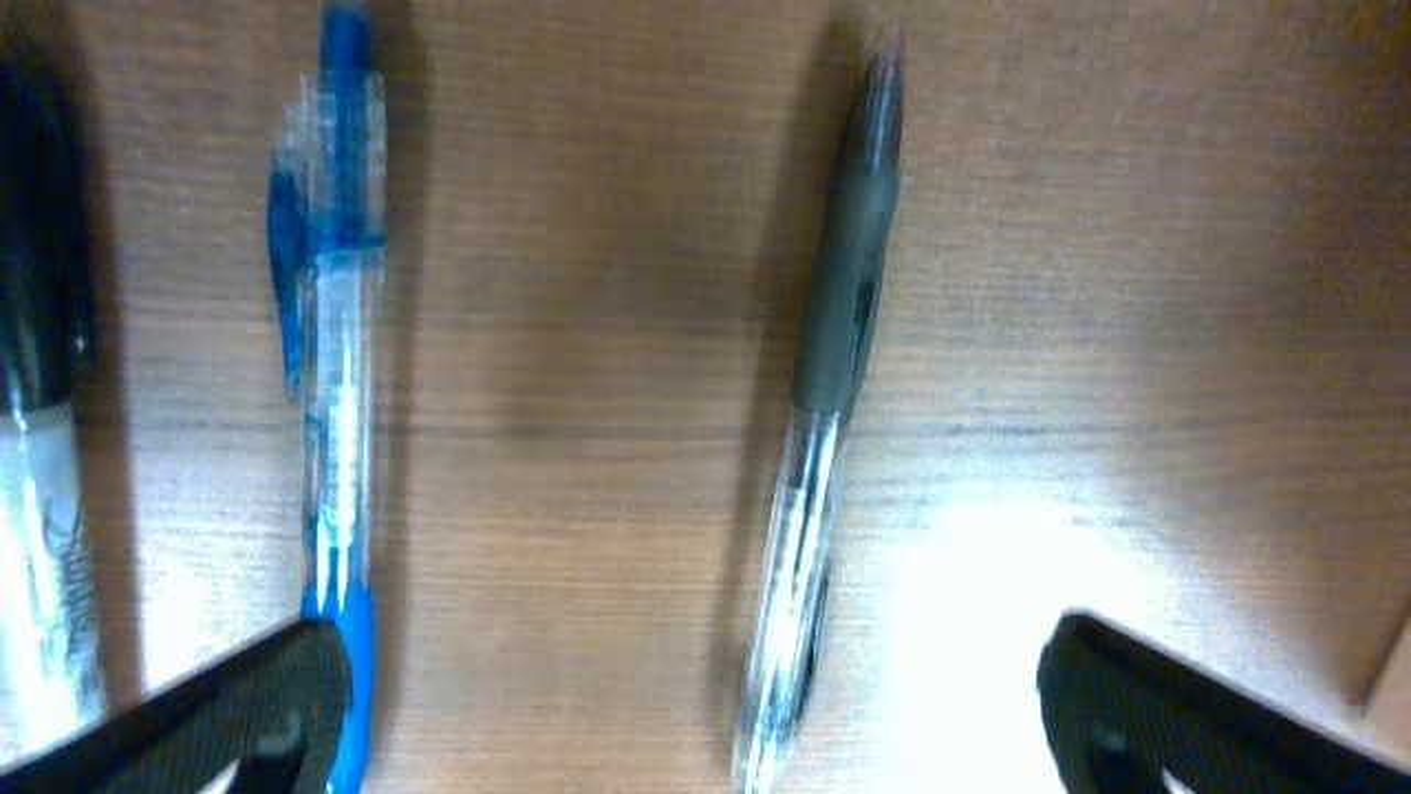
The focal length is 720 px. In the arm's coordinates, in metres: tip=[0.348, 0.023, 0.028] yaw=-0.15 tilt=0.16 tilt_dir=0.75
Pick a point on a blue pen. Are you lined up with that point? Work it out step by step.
Blue pen: at (331, 153)
Where the gripper would land: (682, 520)
Gap right in the picture ≈ -0.047 m
Gap up in the picture ≈ 0.063 m
Picture right, in the arm's axes = (cos(yaw), sin(yaw)) = (cos(-0.15), sin(-0.15)) = (0.989, -0.149)
Picture up, in the arm's axes = (-sin(yaw), cos(yaw)) = (0.149, 0.989)
Move = gap right × picture right + gap up × picture up = -0.047 × (0.989, -0.149) + 0.063 × (0.149, 0.989) = (-0.037, 0.069) m
Target = tip + move = (0.348, 0.023) + (-0.037, 0.069) = (0.311, 0.092) m
Distance to move = √((-0.037)² + 0.069²) = 0.078 m
Lined up (within 0.02 m)? 0.078 ≥ 0.02, so no
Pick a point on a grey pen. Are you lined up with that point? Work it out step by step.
Grey pen: at (841, 316)
Where the gripper would land: (682, 520)
Gap right in the picture ≈ 0.024 m
Gap up in the picture ≈ 0.040 m
Picture right, in the arm's axes = (cos(yaw), sin(yaw)) = (cos(-0.15), sin(-0.15)) = (0.989, -0.149)
Picture up, in the arm's axes = (-sin(yaw), cos(yaw)) = (0.149, 0.989)
Move = gap right × picture right + gap up × picture up = 0.024 × (0.989, -0.149) + 0.040 × (0.149, 0.989) = (0.030, 0.036) m
Target = tip + move = (0.348, 0.023) + (0.030, 0.036) = (0.378, 0.059) m
Distance to move = √(0.030² + 0.036²) = 0.047 m
Lined up (within 0.02 m)? 0.047 ≥ 0.02, so no
